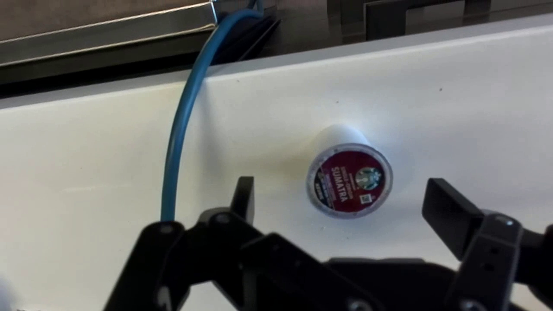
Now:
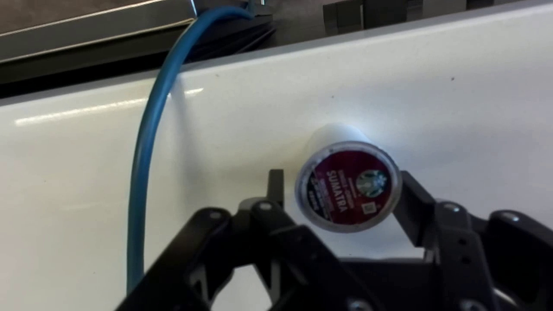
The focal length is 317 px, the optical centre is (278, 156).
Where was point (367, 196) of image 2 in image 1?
[364, 189]
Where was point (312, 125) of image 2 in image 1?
[318, 125]
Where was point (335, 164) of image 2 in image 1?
[338, 162]
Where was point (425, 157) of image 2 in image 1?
[416, 155]
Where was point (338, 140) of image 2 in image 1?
[341, 142]
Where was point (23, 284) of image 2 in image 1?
[57, 258]
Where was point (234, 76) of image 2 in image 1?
[253, 82]
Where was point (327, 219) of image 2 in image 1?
[330, 207]
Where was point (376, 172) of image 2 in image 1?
[372, 169]
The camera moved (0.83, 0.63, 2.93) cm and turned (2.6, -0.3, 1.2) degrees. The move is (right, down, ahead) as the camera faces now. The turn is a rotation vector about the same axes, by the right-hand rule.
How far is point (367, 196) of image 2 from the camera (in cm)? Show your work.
Match in image 1: (364, 189)
Lens distortion: small
Without the rotation = (364, 189) rotated by (-2.6, 0.3, -1.2) degrees = (367, 202)
Disparity in y = 202 − 196 = 6 px, too small to triangulate
Estimated depth ≈ 14.9 cm
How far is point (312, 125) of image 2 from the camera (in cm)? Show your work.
Match in image 1: (318, 125)
Lens distortion: small
Without the rotation = (318, 125) rotated by (-2.6, 0.3, -1.2) degrees = (319, 139)
Disparity in y = 139 − 125 = 14 px
Pixels from centre = 139 − 156 = -17 px
Depth = (focal length × move down − pixels from centre × move ahead) ÷ disparity = (317 × 0.63 − (-17) × 2.93) ÷ 14 = (199.71 − (-49.81)) ÷ 14 = 249.52 ÷ 14 = 17.8 cm
